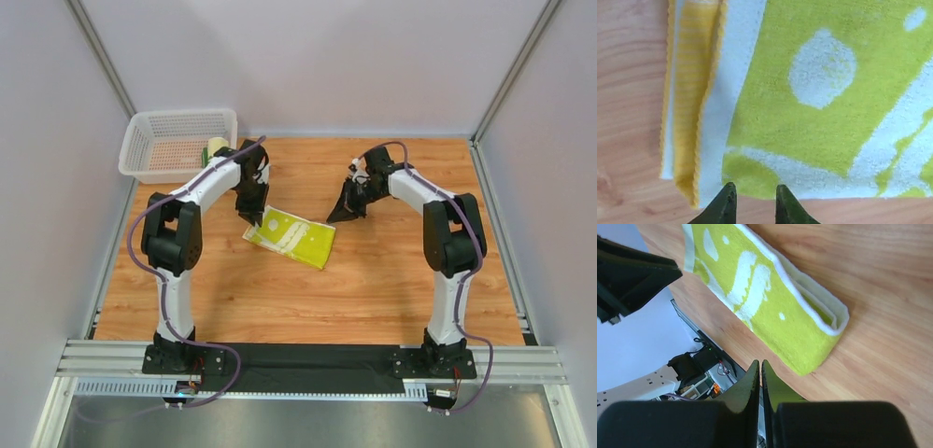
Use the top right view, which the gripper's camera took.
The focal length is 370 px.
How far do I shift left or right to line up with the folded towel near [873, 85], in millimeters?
Right: 55 mm

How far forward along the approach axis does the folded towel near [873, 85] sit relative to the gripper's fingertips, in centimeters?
5.0 cm

